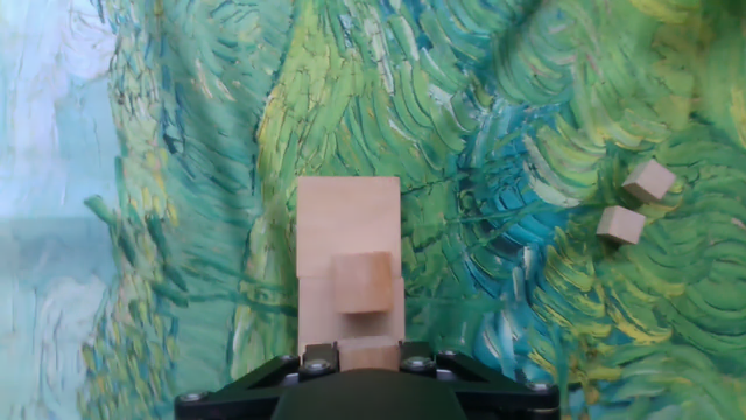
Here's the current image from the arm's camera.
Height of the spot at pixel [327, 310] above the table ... 0.06 metres.
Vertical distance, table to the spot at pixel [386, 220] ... 0.06 metres.
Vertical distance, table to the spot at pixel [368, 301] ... 0.09 metres.
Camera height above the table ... 0.36 metres.
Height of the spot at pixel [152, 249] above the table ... 0.00 metres.
